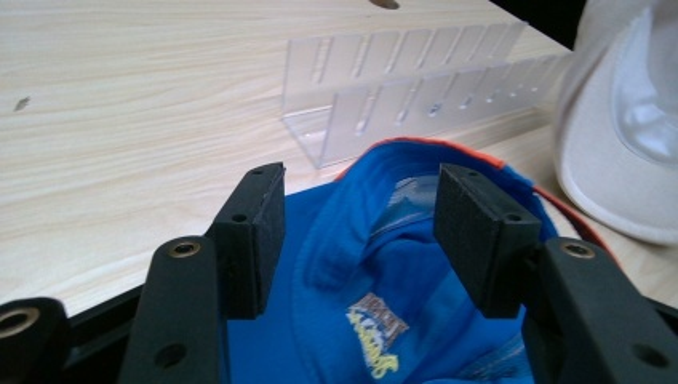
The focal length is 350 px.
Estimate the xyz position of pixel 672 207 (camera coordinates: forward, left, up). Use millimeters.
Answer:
(286, -276, -12)

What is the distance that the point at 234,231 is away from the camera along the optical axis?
0.08m

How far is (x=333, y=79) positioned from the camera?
0.943 ft

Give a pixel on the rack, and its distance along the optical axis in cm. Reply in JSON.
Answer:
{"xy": [400, 103], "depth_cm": 25.1}

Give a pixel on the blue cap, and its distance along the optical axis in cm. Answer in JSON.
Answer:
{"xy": [376, 280], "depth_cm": 19.9}

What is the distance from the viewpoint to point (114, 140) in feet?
0.79

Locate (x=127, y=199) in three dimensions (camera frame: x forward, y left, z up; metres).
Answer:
(0.212, 0.130, -0.004)

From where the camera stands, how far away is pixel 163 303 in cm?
5.8

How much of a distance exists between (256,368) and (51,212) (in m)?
0.15

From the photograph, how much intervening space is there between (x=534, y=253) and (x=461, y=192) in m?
0.02

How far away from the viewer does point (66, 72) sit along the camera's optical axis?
0.27 metres

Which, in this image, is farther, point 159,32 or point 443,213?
point 159,32

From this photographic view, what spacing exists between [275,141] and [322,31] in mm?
208

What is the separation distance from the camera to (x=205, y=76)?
30.8 cm

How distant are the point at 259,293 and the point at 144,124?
0.739 feet

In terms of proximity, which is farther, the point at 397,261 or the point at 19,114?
the point at 19,114

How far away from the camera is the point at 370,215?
19.5cm

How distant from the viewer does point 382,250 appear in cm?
19.9

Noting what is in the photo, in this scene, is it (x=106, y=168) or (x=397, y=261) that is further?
(x=106, y=168)
